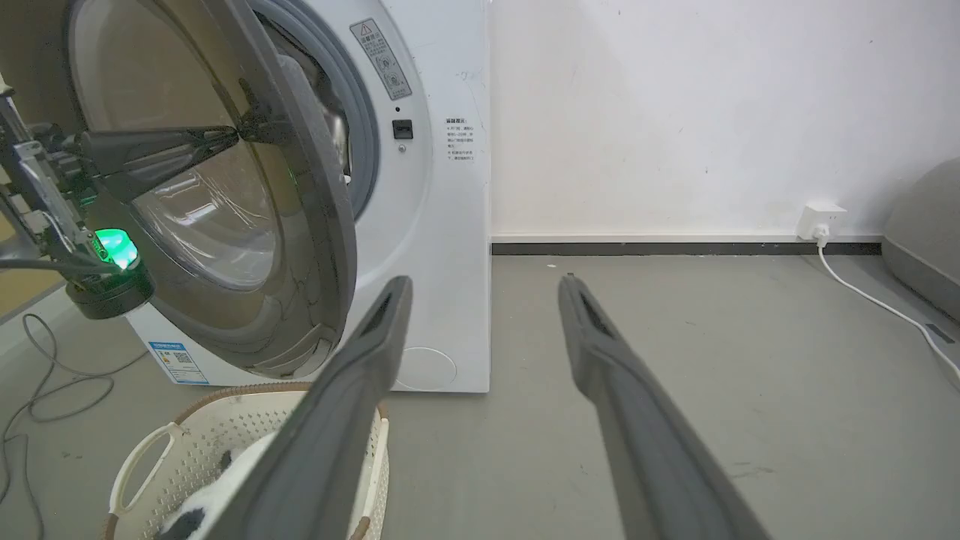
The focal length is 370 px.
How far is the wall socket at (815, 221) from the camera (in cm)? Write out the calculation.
Real size ≈ 11.8 cm
Endpoints: (799, 221), (844, 221)
Size in pixels = 844 − 799 = 45 px
Distance = focal length × real size ÷ size in pixels = 370 × 11.8 ÷ 45 = 97.0 cm
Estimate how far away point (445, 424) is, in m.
0.643
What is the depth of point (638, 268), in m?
1.026
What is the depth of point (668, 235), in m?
1.030
